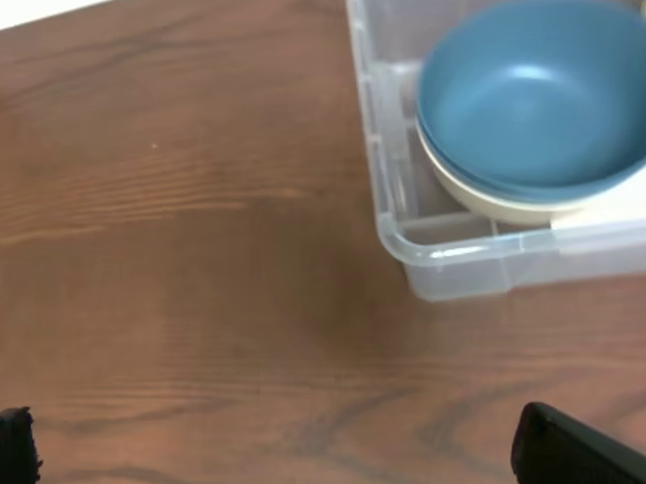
<question>Which way is the blue bowl located at (554,84), left or right of the gripper jaws? Reply in plain English.</question>
<answer>To line up with the blue bowl located at (554,84), the gripper must shift right.</answer>
<question>Q: Based on the wrist camera image, which vertical direction must the end effector shift to point directly at the blue bowl located at (554,84)? Reply in plain English.</question>
<answer>To be aimed dead at the blue bowl located at (554,84), I should move in my camera view up.</answer>
<question>The blue bowl located at (554,84) is how far from the camera? Reply in plain English.</question>
<answer>The blue bowl located at (554,84) appears at a camera distance of 396 millimeters.</answer>
